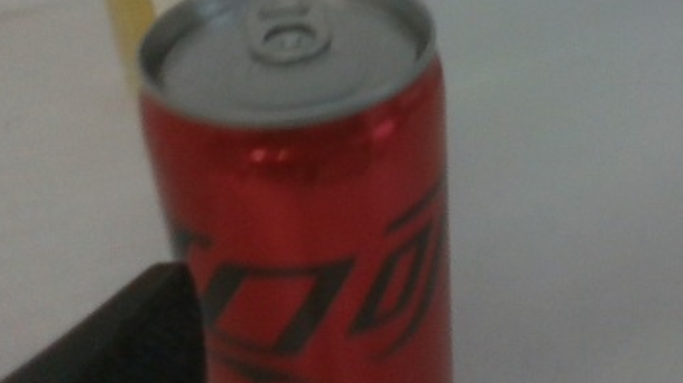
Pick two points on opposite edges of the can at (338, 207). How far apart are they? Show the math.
Physical size ≈ 5.5 cm
Opposite edges: (164, 214), (445, 204)
Size in pixels = √((445 - 164)² + (214 - 204)²) = 281 px
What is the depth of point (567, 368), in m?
0.278
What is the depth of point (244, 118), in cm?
14.4
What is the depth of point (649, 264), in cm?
31.7
